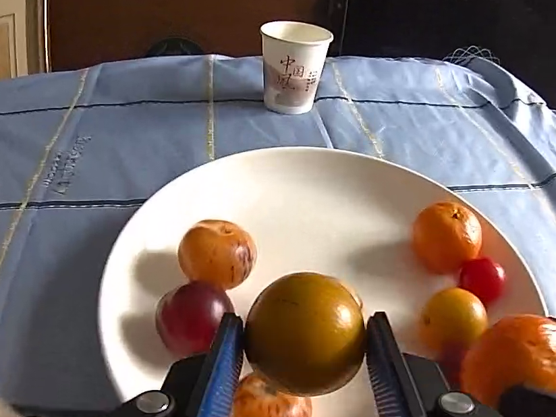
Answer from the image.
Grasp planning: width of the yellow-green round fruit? approx. 3.3 centimeters
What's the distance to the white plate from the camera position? approx. 31.0 centimeters
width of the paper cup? approx. 5.9 centimeters
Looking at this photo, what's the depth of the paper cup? approx. 38.5 centimeters
